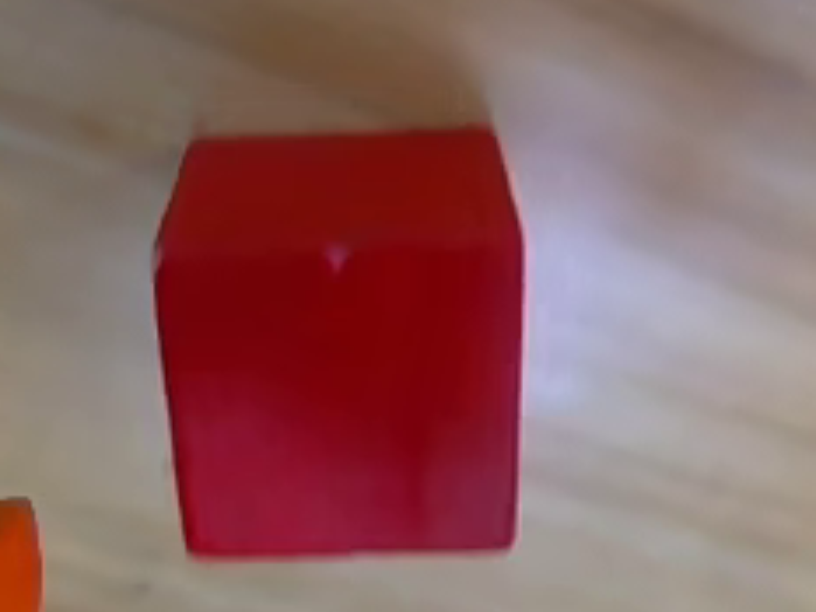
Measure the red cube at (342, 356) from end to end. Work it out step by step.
Actual span ≈ 5.4 cm
Edges: (333, 133), (351, 552)
Apparent span = √((351 − 333)² + (552 − 133)²) = 419 px
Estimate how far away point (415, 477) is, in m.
0.159
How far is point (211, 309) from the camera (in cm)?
14.8
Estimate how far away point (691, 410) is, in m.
0.201
